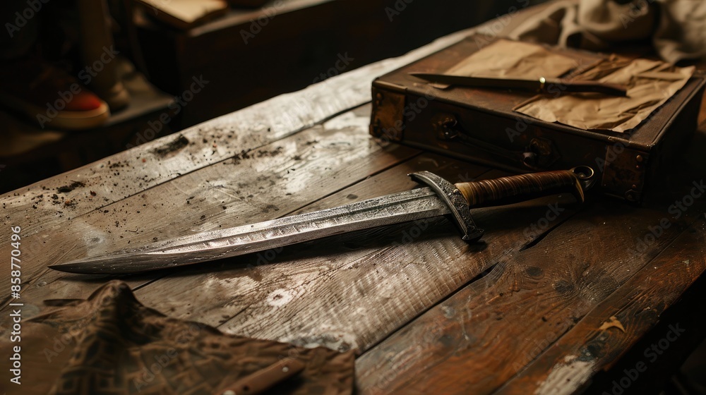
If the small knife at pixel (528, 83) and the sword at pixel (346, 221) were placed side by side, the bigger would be the sword.
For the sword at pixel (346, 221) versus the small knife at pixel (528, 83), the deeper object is the small knife.
